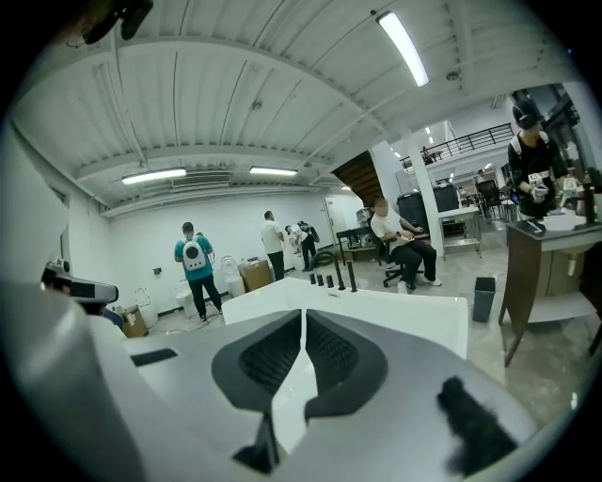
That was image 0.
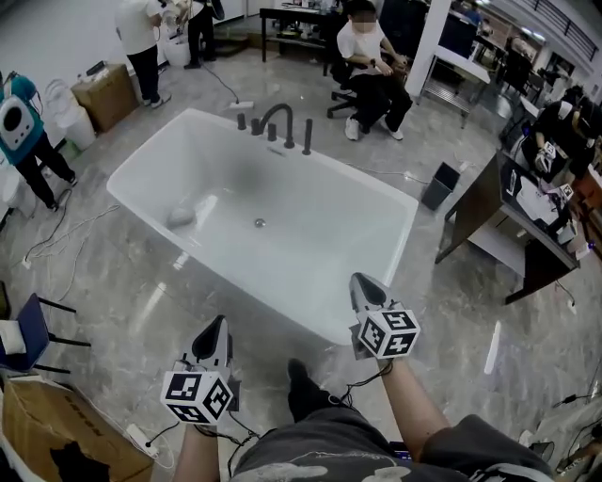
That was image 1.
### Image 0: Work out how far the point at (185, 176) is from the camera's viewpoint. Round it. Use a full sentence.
The camera is separated from the point at (185, 176) by 2.3 m.

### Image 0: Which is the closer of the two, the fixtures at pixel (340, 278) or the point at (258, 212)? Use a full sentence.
Of the fixtures at pixel (340, 278) and the point at (258, 212), the camera is closer to the fixtures at pixel (340, 278).

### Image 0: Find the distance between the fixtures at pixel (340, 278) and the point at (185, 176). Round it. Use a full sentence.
The vector from the fixtures at pixel (340, 278) to the point at (185, 176) has a length of 3.4 m.

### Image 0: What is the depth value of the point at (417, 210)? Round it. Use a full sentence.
In camera coordinates, the point at (417, 210) has a depth of 2.6 m.

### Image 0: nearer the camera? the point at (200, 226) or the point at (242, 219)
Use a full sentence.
Depth-wise, of the point at (200, 226) and the point at (242, 219), the nearer is the point at (200, 226).

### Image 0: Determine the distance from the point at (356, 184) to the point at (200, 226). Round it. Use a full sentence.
The point at (200, 226) lies at a distance from the point at (356, 184) of about 4.9 m.

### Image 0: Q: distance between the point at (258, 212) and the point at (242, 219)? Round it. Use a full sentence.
Measured point to point, the point at (258, 212) and the point at (242, 219) are 0.5 m apart.

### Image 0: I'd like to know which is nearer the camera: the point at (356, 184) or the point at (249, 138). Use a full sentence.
When the point at (356, 184) and the point at (249, 138) are compared by distance to the camera, the closer is the point at (249, 138).

